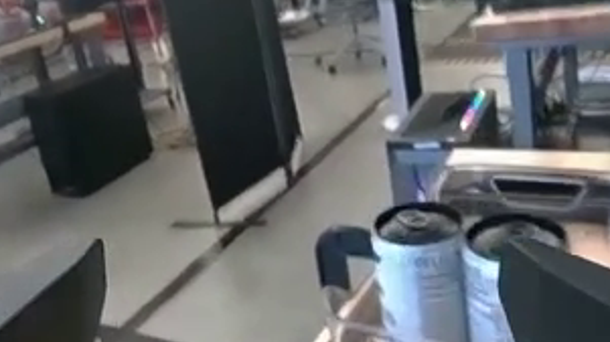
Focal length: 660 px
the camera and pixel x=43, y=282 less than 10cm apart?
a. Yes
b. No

a

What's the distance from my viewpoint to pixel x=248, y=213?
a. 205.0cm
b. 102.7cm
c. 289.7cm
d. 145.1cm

c

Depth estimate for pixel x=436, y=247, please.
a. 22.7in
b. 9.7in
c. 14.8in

c

